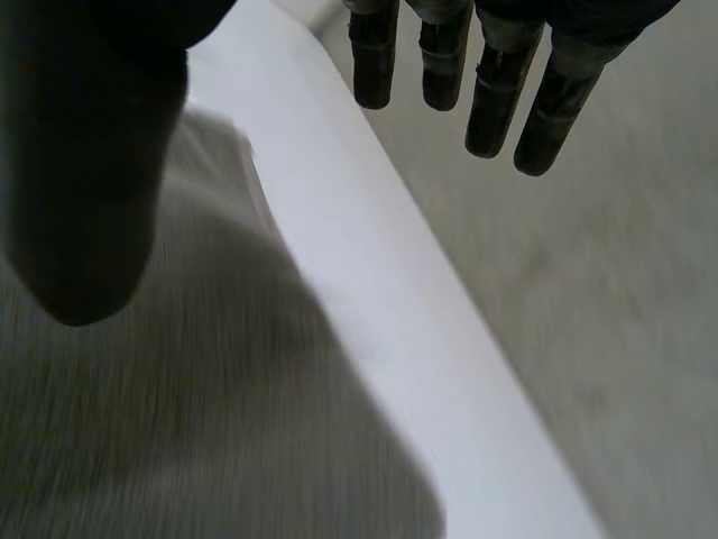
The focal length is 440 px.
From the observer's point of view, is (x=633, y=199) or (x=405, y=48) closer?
(x=633, y=199)

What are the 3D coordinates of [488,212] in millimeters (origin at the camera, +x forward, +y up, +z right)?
(630, 76, 190)

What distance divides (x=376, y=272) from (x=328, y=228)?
0.069 meters

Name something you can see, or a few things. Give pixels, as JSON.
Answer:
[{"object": "towel", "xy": [169, 394]}]

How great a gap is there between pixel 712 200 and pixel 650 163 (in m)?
0.077

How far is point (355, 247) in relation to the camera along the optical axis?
0.448 m

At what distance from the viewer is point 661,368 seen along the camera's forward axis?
19.68 inches

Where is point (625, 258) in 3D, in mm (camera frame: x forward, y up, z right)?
(529, 8, 326)

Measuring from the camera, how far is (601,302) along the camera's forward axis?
53.9cm

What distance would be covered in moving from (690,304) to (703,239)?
74 millimetres

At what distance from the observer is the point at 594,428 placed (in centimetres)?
53.2

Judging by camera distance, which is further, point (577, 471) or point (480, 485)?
point (577, 471)

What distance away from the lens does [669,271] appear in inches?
19.81

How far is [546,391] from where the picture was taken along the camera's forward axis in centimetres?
56.6

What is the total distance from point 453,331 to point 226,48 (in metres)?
0.411

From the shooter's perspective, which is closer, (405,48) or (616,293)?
(616,293)

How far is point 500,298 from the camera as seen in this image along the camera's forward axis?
610 mm

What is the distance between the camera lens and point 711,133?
492mm
